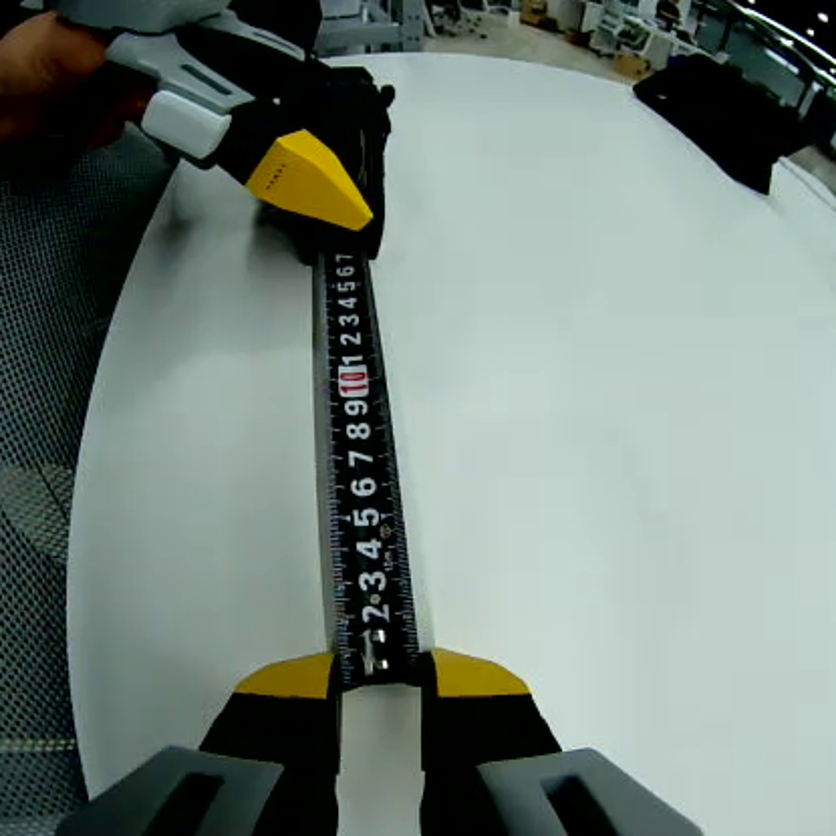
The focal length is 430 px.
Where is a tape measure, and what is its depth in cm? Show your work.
Pixel: (363, 524)
Endpoints: (320, 472), (396, 464)
Size in the image = sqrt((396 - 320)**2 + (472 - 464)**2) = 76 px
Actual size ~ 2.4 cm
Depth = focal length * actual size / size in the image = 430 * 2.4 / 76 = 13.6 cm
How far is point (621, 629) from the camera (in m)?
0.12
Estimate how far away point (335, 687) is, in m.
0.09
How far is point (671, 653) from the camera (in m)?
0.12
